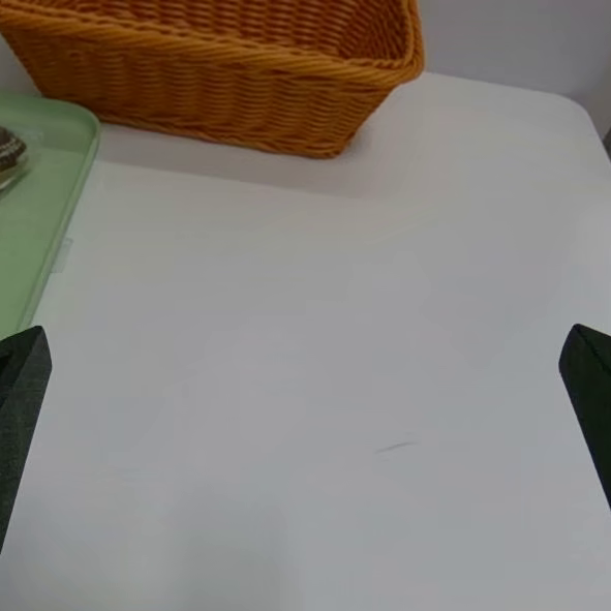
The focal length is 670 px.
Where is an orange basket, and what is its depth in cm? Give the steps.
Pixel: (255, 73)
Endpoints: (33, 78), (411, 78)
Span in the image = 411 - 33 = 378 px
Actual span: about 25.3 cm
Depth = focal length * actual span / span in the image = 670 * 25.3 / 378 = 44.8 cm
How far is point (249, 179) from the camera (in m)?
0.465
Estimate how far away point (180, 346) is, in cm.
36.5
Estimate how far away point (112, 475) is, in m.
0.312
